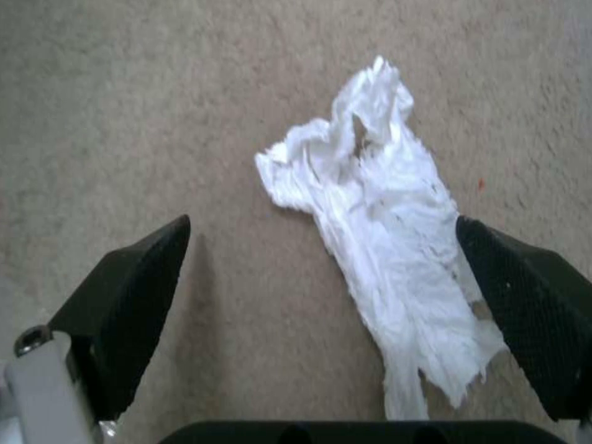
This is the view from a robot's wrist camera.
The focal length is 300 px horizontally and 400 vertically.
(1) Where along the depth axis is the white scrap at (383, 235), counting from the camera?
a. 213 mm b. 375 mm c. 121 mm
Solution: c
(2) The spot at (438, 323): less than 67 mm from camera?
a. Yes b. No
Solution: b
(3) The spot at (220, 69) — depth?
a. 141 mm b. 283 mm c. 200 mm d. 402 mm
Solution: a
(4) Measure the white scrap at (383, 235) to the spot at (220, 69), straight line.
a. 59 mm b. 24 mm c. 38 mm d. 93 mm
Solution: d
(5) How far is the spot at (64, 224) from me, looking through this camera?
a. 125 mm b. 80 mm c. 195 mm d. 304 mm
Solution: a
